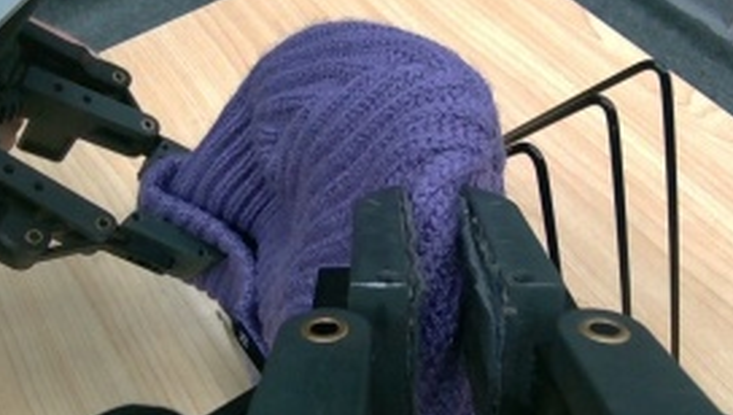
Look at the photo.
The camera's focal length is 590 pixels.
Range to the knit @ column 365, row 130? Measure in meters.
0.136 metres
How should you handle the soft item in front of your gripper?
Grip the fabric gently and avoid snagging or stretching its yarn.
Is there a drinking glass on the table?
No, there is no drinking glass in view.
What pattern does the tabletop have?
Light wood grain
